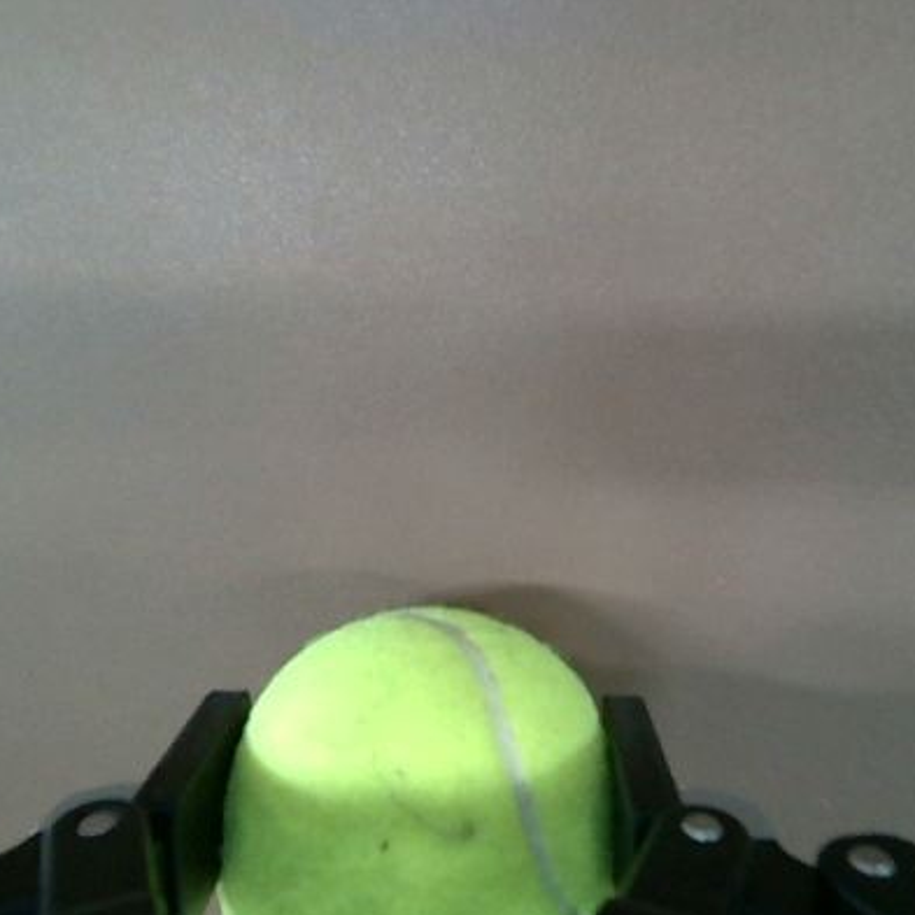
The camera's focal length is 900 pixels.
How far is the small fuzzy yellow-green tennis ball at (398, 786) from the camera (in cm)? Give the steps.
True span ≈ 5.4 cm
Endpoints: (231, 786), (608, 786)
Span in the image = 608 - 231 = 377 px
Depth = focal length · true span / span in the image = 900 · 5.4 / 377 = 12.9 cm
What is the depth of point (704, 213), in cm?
14.8
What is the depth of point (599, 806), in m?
0.129
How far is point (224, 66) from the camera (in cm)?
15.9
